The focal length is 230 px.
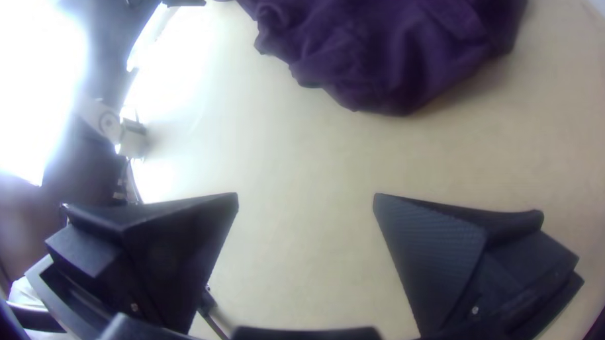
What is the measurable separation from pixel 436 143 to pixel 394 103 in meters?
0.052

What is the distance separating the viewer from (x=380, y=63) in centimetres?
17.2

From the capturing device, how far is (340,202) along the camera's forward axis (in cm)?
20.7

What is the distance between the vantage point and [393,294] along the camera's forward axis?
0.570ft

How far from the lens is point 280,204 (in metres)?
0.235

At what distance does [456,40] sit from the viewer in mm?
140

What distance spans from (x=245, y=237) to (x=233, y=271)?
0.174 ft

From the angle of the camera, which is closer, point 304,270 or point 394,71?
point 394,71

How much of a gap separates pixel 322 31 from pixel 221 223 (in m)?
0.204

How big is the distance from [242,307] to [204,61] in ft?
1.255

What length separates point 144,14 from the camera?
2.074 ft

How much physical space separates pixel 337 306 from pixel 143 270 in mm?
198

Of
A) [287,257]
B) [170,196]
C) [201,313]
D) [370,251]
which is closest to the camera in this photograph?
[370,251]

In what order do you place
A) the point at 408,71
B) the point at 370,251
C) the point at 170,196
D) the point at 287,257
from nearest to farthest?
the point at 408,71 → the point at 370,251 → the point at 287,257 → the point at 170,196

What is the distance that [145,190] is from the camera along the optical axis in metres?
0.377

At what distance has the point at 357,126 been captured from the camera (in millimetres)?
207

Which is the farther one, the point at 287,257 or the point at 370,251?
the point at 287,257

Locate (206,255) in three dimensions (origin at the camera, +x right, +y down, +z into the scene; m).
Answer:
(-0.039, 0.036, 0.083)

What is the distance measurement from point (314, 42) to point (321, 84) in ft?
0.162

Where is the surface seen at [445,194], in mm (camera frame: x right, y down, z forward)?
(121, 24, 165)

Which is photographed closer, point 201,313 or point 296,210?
point 296,210

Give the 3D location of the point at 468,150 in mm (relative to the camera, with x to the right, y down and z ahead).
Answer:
(144, -12, 158)

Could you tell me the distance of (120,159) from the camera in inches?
16.43
